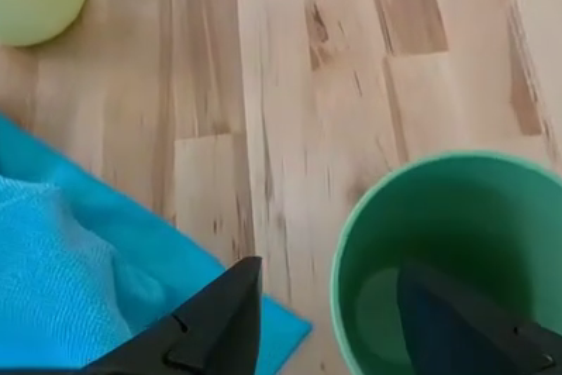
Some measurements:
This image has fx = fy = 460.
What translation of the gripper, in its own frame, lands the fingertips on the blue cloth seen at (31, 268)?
left by 12.5 cm, down by 3.9 cm and forward by 7.7 cm
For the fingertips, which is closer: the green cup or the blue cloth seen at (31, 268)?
green cup
